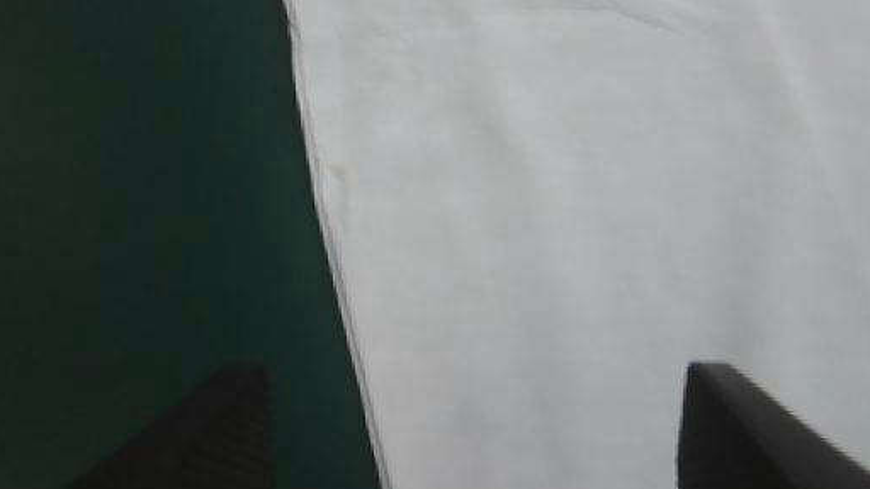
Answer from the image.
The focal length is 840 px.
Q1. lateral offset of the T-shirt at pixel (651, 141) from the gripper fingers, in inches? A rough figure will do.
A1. 2 in right.

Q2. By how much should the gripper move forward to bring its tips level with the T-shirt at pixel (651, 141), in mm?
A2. Approximately 161 mm.

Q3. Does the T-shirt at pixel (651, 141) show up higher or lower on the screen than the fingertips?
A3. Higher.

